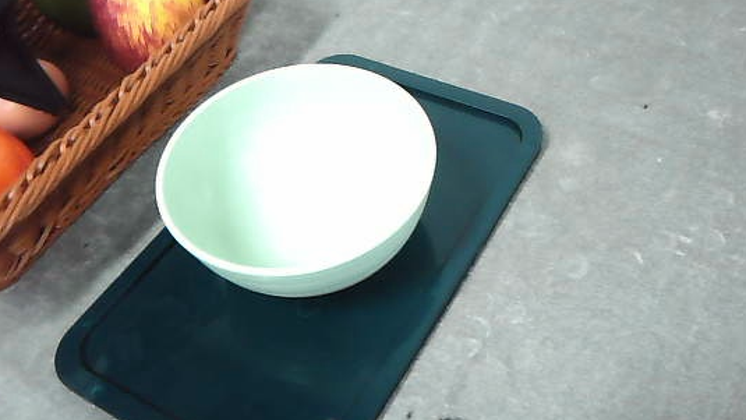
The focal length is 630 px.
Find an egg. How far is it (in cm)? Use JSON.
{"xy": [11, 113], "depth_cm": 37.8}
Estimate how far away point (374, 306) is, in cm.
32.1
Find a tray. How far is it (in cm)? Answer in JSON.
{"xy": [279, 363], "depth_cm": 30.8}
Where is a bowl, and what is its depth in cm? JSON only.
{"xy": [294, 173], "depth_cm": 35.3}
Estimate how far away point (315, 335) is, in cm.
31.5
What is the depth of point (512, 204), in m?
0.351
